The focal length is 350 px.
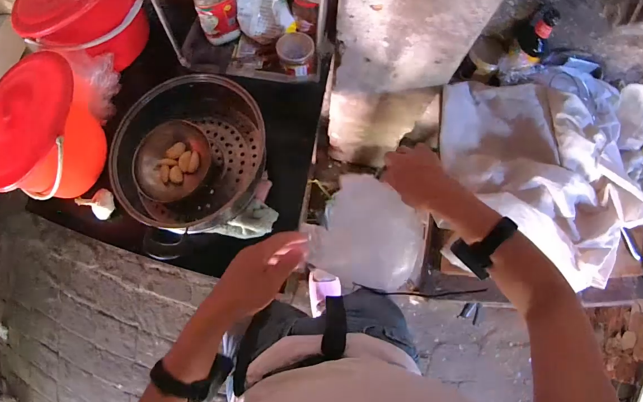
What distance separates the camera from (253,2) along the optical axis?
56.6 centimetres

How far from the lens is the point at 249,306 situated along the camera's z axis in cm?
37.5

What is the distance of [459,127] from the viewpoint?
0.668 metres

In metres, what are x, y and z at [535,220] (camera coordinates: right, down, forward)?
(0.400, 0.045, 0.559)

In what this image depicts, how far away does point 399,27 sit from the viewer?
531mm

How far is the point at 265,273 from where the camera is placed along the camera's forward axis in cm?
38.8

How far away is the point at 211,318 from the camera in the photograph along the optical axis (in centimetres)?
34.4

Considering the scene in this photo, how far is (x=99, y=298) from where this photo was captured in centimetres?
120.0

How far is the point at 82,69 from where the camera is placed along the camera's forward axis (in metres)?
0.460

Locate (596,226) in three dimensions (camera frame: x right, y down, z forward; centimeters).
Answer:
(59.4, 7.4, 57.1)

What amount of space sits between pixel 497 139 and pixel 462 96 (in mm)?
120

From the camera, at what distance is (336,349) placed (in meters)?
0.419

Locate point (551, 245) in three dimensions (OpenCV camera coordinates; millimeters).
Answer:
(443, 98, 559)
